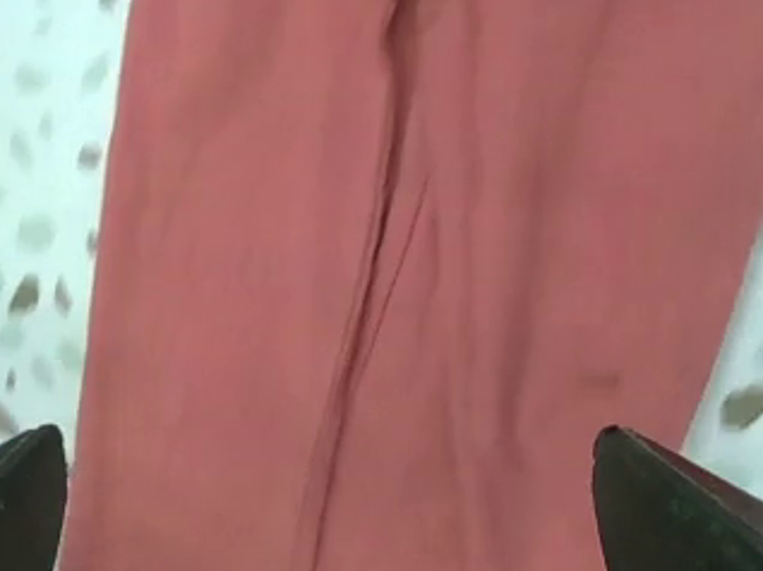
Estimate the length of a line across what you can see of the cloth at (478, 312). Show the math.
Actual size: about 23.6 cm
Opposite edges: (100, 264), (719, 343)
Size in the image = sqrt((719 - 100)^2 + (343 - 264)^2) = 624 px
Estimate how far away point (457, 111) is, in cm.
32.2
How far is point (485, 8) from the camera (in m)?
0.314
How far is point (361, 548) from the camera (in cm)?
35.8
